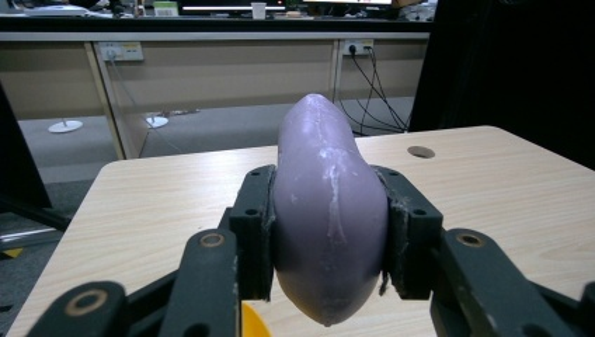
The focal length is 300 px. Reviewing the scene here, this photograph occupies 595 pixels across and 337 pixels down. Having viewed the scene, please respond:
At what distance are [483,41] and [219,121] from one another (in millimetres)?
1840

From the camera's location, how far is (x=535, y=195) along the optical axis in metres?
0.443

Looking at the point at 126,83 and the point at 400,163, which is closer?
the point at 400,163

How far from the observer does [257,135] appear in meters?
2.254

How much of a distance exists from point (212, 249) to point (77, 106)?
1.841 metres

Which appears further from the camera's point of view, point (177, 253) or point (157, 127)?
point (157, 127)

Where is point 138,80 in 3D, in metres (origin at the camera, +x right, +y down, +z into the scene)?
(-0.807, -0.446, 1.546)

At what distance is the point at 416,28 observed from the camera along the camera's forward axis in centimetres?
135.4

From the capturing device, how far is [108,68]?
1486 millimetres

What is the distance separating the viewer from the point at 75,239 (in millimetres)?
341

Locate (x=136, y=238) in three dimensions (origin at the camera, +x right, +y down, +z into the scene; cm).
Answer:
(-18.2, 8.0, 34.7)

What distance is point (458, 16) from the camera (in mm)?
1355

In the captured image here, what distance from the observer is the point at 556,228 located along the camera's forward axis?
382mm

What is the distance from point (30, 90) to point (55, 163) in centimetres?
48.5

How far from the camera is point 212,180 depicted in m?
0.457

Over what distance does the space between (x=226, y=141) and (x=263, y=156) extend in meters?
1.685

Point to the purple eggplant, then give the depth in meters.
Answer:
(329, 211), 0.070 meters

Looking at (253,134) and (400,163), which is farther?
(253,134)
